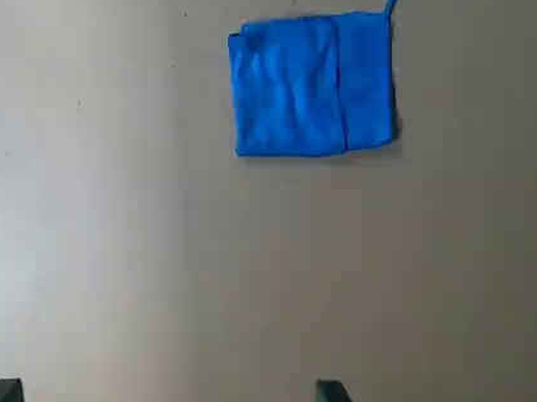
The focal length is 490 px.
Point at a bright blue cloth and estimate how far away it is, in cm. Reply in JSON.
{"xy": [313, 83], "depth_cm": 53.1}
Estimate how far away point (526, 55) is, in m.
0.51
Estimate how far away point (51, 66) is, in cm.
56.7
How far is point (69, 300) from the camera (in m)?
0.62
